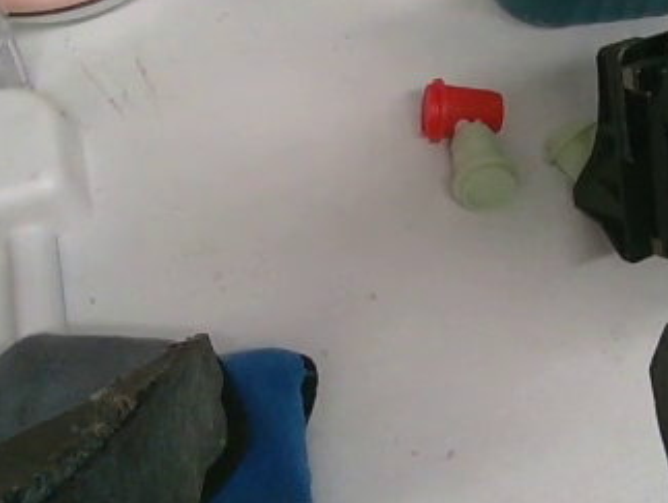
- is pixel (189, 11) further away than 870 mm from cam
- no
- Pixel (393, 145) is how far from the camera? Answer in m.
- It's roughly 0.473 m from the lens.
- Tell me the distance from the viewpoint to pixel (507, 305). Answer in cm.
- 41.9 cm, roughly.
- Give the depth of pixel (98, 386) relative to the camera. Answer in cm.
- It's about 37.9 cm away.
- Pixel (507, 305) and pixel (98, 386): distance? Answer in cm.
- About 20.5 cm apart.
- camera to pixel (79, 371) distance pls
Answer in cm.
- Its depth is about 38.3 cm.
